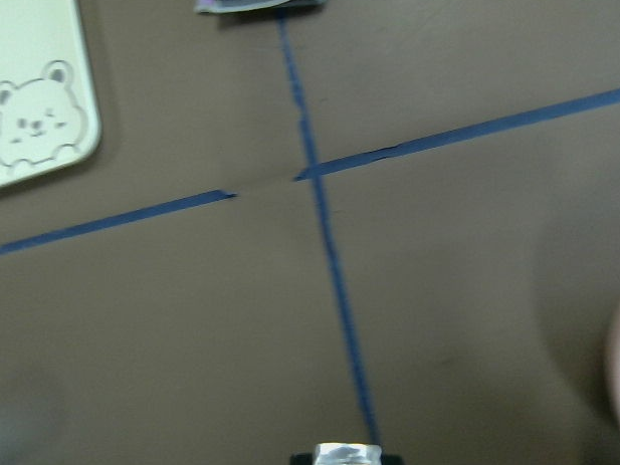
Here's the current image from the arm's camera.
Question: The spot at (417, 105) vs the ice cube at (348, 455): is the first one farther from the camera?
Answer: Yes

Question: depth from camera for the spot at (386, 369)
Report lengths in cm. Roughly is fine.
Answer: 37cm

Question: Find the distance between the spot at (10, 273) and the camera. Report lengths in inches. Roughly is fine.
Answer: 18in

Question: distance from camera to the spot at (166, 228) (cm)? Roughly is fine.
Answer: 42cm

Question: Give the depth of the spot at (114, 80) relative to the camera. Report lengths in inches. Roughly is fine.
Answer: 17in

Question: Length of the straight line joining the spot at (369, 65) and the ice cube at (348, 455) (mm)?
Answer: 319mm

